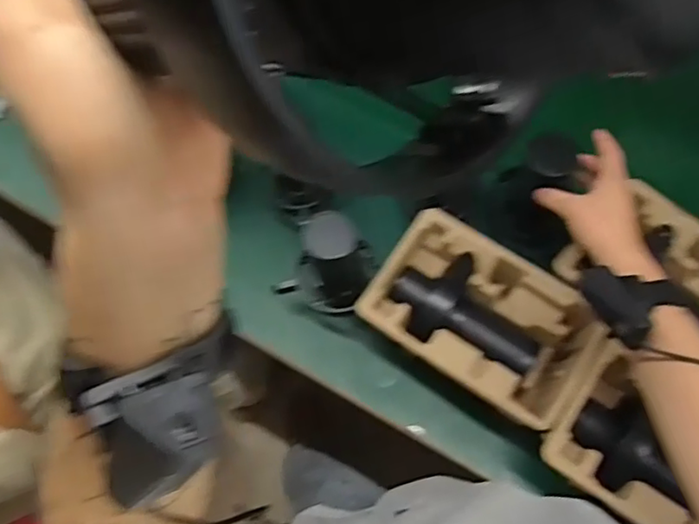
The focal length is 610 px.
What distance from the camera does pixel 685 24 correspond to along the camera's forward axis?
3.025 feet

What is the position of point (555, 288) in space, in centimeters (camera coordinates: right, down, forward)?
(21.6, 2.8, 63.4)

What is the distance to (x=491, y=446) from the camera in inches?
27.17

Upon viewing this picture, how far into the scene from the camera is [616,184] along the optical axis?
568 mm

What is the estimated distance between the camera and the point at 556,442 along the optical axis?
57.7 centimetres

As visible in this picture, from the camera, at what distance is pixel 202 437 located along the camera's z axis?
20.9 centimetres

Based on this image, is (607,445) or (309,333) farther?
(309,333)

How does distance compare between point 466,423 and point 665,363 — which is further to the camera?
point 466,423

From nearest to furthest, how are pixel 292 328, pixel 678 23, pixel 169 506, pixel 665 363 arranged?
pixel 169 506 < pixel 665 363 < pixel 292 328 < pixel 678 23

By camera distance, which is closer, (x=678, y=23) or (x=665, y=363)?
(x=665, y=363)

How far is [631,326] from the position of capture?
0.47 metres

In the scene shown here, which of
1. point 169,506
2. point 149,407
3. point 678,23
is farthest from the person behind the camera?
point 678,23

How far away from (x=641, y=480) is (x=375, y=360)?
306 millimetres

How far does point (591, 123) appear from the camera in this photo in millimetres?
1101

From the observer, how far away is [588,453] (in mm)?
577

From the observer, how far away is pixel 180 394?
0.706 feet

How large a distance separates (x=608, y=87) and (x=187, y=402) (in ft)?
3.41

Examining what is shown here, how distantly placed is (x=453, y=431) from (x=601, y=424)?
16.7cm

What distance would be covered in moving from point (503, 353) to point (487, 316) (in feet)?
0.14

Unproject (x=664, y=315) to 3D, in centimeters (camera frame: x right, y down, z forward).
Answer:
(25.2, 4.3, 48.1)

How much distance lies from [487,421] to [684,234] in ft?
0.97

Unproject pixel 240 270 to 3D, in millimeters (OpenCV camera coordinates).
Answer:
(-130, 10, 731)

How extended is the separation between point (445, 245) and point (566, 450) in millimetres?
244
